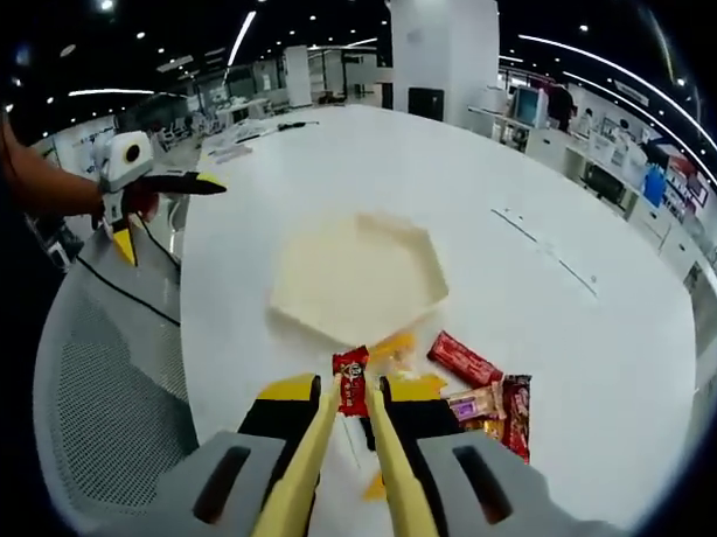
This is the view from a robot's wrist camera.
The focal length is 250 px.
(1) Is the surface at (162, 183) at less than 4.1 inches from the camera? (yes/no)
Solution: no
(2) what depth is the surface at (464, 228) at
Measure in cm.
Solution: ~39.6 centimeters
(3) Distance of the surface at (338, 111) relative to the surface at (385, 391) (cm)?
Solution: ~167.6 centimeters
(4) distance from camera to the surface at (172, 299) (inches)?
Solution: ~12.2 inches
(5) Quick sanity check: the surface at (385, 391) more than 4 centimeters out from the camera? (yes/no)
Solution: yes
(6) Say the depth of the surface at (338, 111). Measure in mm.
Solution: ~1370 millimeters
